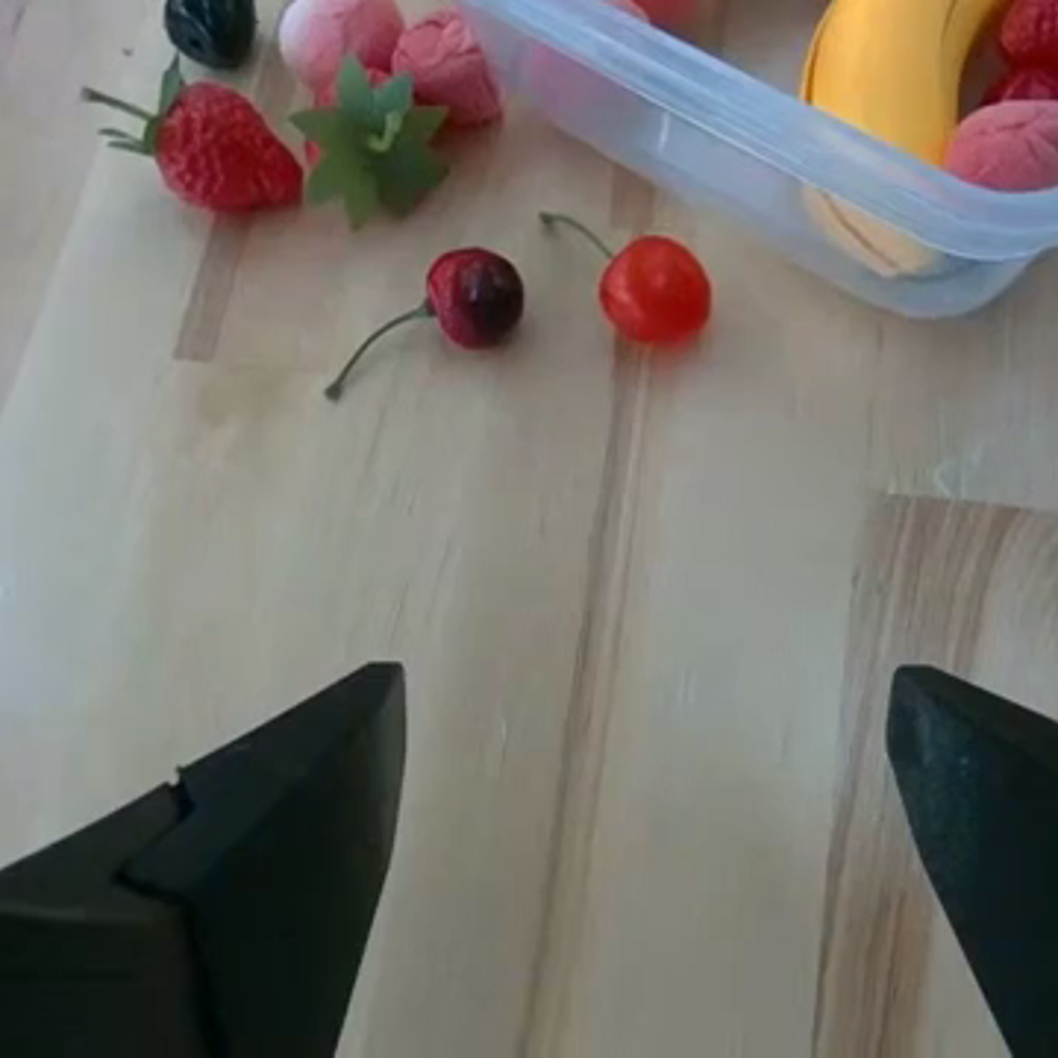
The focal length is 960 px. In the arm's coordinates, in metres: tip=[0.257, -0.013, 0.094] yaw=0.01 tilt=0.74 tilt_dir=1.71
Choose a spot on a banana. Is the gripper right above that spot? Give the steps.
Banana: at (891, 45)
Going straight down, the gripper lands at: (666, 797)
Gap right in the picture ≈ 0.056 m
Gap up in the picture ≈ 0.153 m
Picture right, in the arm's axes = (cos(yaw), sin(yaw)) = (cos(0.01), sin(0.01)) = (1.000, 0.010)
Picture up, in the arm's axes = (-sin(yaw), cos(yaw)) = (-0.010, 1.000)
Move = gap right × picture right + gap up × picture up = 0.056 × (1.000, 0.010) + 0.153 × (-0.010, 1.000) = (0.054, 0.154) m
Goal = tip + move = (0.257, -0.013) + (0.054, 0.154) = (0.311, 0.141) m
Distance to move = √(0.054² + 0.154²) = 0.163 m
Lined up (within 0.02 m)? 0.163 ≥ 0.02, so no
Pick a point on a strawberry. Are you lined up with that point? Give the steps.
Strawberry: at (224, 160)
Going straight down, the gripper lands at: (666, 797)
Gap right in the picture ≈ -0.105 m
Gap up in the picture ≈ 0.155 m
Picture right, in the arm's axes = (cos(yaw), sin(yaw)) = (cos(0.01), sin(0.01)) = (1.000, 0.010)
Picture up, in the arm's axes = (-sin(yaw), cos(yaw)) = (-0.010, 1.000)
Move = gap right × picture right + gap up × picture up = -0.105 × (1.000, 0.010) + 0.155 × (-0.010, 1.000) = (-0.107, 0.154) m
Goal = tip + move = (0.257, -0.013) + (-0.107, 0.154) = (0.150, 0.141) m
Distance to move = √((-0.107)² + 0.154²) = 0.188 m
Lined up (within 0.02 m)? 0.188 ≥ 0.02, so no
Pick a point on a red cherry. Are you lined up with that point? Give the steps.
Red cherry: at (656, 289)
Going straight down, the gripper lands at: (666, 797)
Gap right in the picture ≈ 0.002 m
Gap up in the picture ≈ 0.108 m
Picture right, in the arm's axes = (cos(yaw), sin(yaw)) = (cos(0.01), sin(0.01)) = (1.000, 0.010)
Picture up, in the arm's axes = (-sin(yaw), cos(yaw)) = (-0.010, 1.000)
Move = gap right × picture right + gap up × picture up = 0.002 × (1.000, 0.010) + 0.108 × (-0.010, 1.000) = (0.001, 0.108) m
Goal = tip + move = (0.257, -0.013) + (0.001, 0.108) = (0.258, 0.095) m
Distance to move = √(0.001² + 0.108²) = 0.108 m
Lined up (within 0.02 m)? 0.108 ≥ 0.02, so no
